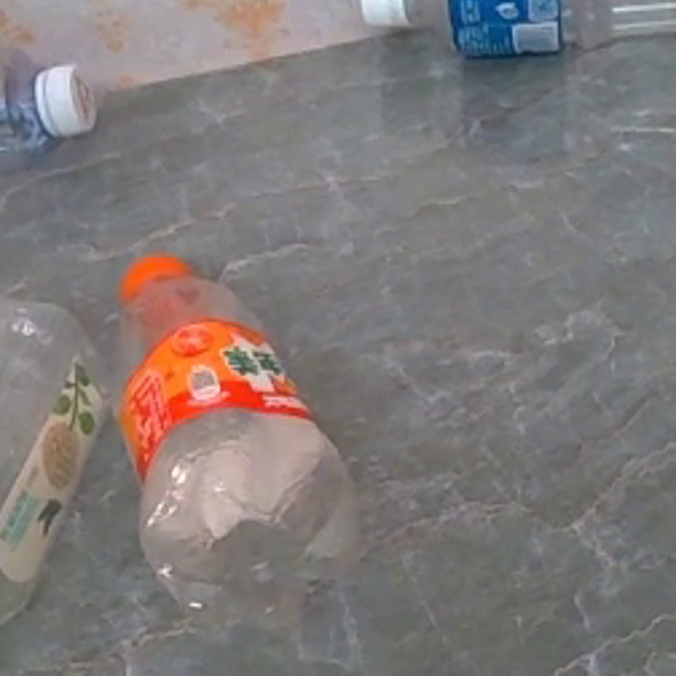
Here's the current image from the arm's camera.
Quick one: the orange-labelled bottle narrower than 40mm?
A: Yes
B: No
Answer: B
which way must the orange-labelled bottle travel sideways to end up centred in the photo?
A: right
B: left
Answer: A
